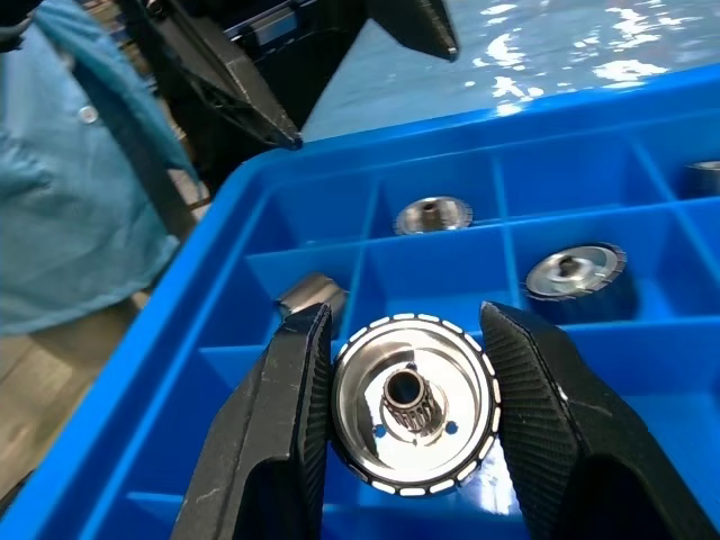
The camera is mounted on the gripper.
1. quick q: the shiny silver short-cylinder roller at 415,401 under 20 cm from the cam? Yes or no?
yes
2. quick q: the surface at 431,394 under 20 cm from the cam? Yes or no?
yes
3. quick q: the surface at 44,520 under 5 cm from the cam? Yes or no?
no
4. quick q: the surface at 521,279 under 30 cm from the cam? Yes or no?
yes
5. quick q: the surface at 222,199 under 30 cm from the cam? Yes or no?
yes
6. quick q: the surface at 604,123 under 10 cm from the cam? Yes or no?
no
